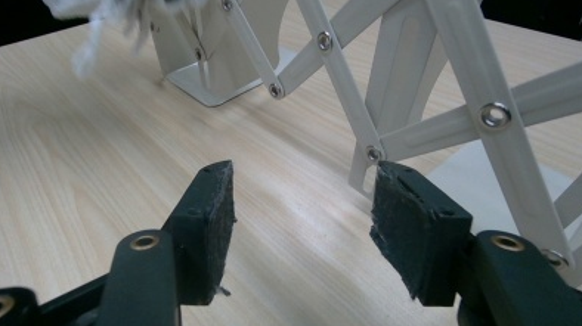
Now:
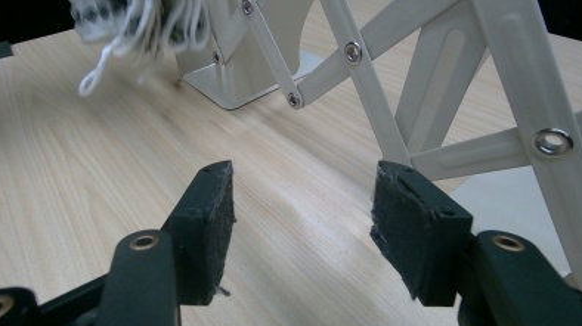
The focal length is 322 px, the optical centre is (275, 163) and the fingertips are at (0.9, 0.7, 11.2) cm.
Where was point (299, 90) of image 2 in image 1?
[279, 81]
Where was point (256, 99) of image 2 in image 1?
[237, 96]
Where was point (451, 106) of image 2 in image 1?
[411, 90]
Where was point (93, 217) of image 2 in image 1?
[80, 214]
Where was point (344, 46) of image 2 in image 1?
[317, 36]
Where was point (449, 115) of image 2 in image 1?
[411, 98]
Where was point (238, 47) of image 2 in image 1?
[219, 43]
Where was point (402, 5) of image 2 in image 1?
out of view
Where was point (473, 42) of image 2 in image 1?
[425, 28]
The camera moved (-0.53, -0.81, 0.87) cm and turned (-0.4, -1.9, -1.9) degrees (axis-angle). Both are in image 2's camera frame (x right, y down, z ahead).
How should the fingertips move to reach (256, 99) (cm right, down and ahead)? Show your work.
Match in image 1: (237, 96)
Lens distortion: small
With the camera's turn undone = (237, 96) rotated by (0.4, 1.9, 1.9) degrees = (250, 93)
Shift in x = 250 − 256 = -6 px, too small to triangulate
Depth by eye ≈ 30.1 cm
Right of the camera = (x − centre x) × depth / focal length = (256 − 275) × 30.1 / 322 = -1.8 cm
Down from the camera = (y − centre y) × depth / focal length = (99 − 163) × 30.1 / 322 = -6.0 cm
Offset = (right, down, depth) − fingertips = (-1.8, -6.0, 30.1) − (0.9, 0.7, 11.2) = (-2.7, -6.7, 18.9) cm
If I closed now, would that point be between the fingertips? no
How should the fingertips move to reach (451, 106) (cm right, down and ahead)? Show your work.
Match in image 1: (411, 90)
Lens distortion: small
With the camera's turn undone = (411, 90) rotated by (0.4, 1.9, 1.9) degrees = (426, 91)
Shift in x = 426 − 451 = -25 px
Pixels from centre = 426 − 275 = 151 px
Depth = (focal length × move right − pixels from centre × move ahead) / shift = (322 × (-0.53) − 151 × 0.87) / (-25) = (-170.66 − 131.37) / (-25) = -302.03 / (-25) = 12.1 cm
Right of the camera = (x − centre x) × depth / focal length = (451 − 275) × 12.1 / 322 = 6.6 cm
Down from the camera = (y − centre y) × depth / focal length = (106 − 163) × 12.1 / 322 = -2.1 cm
Offset = (right, down, depth) − fingertips = (6.6, -2.1, 12.1) − (0.9, 0.7, 11.2) = (5.7, -2.8, 0.9) cm
If I closed now, would that point be between the fingertips? no
